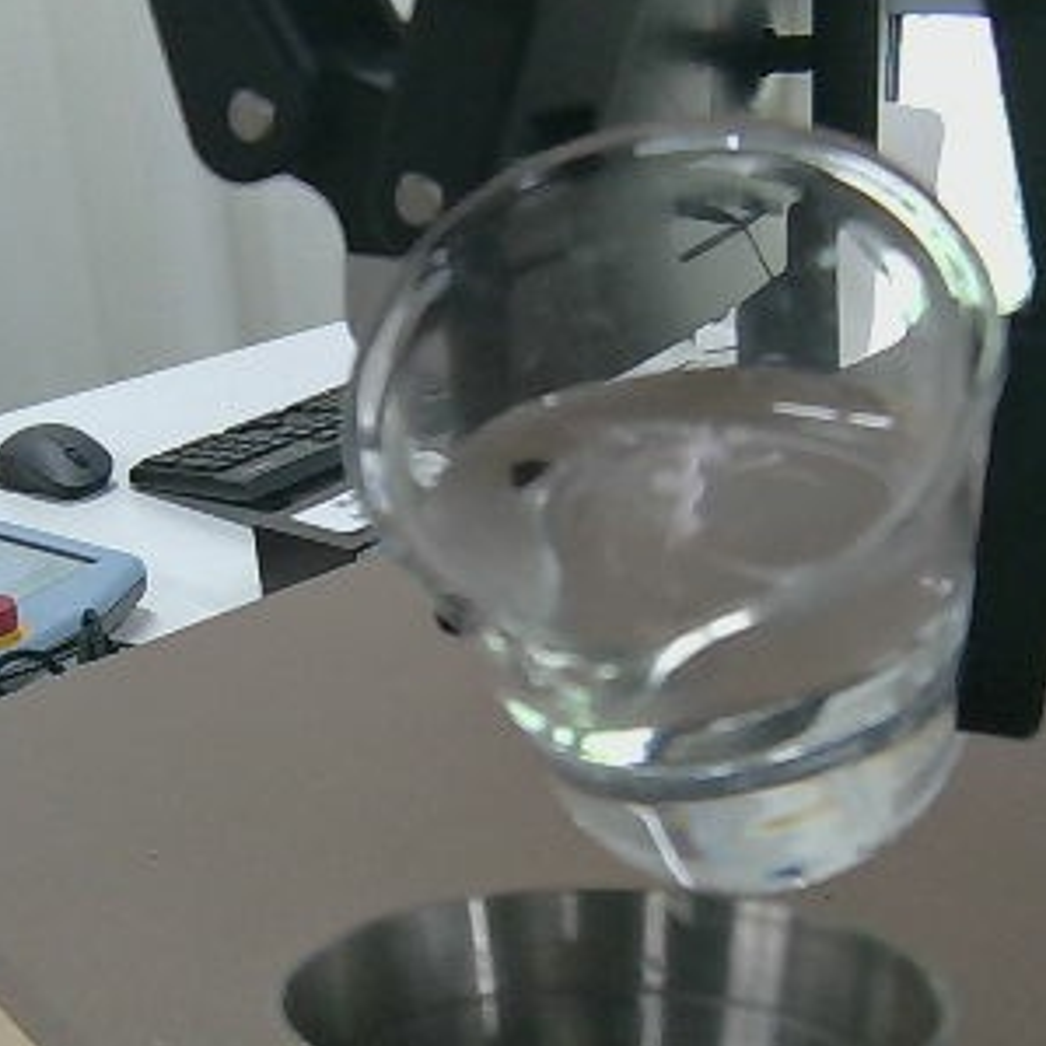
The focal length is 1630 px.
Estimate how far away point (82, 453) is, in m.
1.246
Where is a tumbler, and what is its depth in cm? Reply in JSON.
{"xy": [694, 509], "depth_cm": 14.4}
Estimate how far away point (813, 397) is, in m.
0.143
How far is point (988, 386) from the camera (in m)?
0.141
